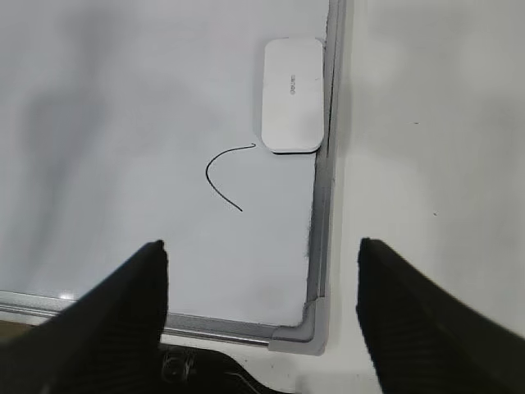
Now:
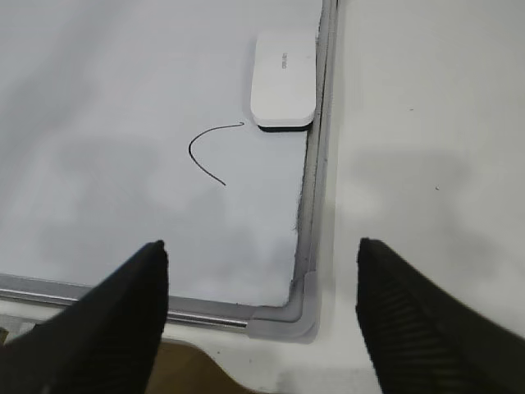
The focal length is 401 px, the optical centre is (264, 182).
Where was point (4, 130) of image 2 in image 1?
[32, 154]
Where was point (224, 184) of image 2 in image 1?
[240, 209]
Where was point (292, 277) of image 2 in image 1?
[305, 301]
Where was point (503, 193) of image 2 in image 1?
[493, 213]
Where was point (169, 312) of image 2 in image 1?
[204, 331]
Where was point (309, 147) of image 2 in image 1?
[318, 170]
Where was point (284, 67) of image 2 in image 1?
[292, 93]
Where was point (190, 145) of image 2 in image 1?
[207, 169]
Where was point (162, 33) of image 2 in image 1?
[167, 35]
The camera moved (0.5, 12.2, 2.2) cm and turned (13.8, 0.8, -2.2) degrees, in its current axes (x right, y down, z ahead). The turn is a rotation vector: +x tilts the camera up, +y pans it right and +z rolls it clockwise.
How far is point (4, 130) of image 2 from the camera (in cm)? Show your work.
Same point in image 1: (32, 154)
Lens distortion: small
Without the rotation = (32, 154) rotated by (-13.8, -0.8, 2.2) degrees = (22, 242)
Disparity in y = 242 − 130 = 112 px
Pixels from centre = 242 − 182 = 60 px
Depth = (focal length × move down − pixels from centre × move ahead) ÷ disparity = (401 × 12.2 − 60 × 2.2) ÷ 112 = (4892.2 − 132) ÷ 112 = 4760.2 ÷ 112 = 42.5 cm
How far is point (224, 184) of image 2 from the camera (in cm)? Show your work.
Same point in image 1: (240, 209)
Lens distortion: small
Without the rotation = (240, 209) rotated by (-13.8, -0.8, 2.2) degrees = (230, 309)
Disparity in y = 309 − 184 = 125 px
Pixels from centre = 309 − 182 = 127 px
Depth = (focal length × move down − pixels from centre × move ahead) ÷ disparity = (401 × 12.2 − 127 × 2.2) ÷ 125 = (4892.2 − 279.4) ÷ 125 = 4612.8 ÷ 125 = 36.9 cm
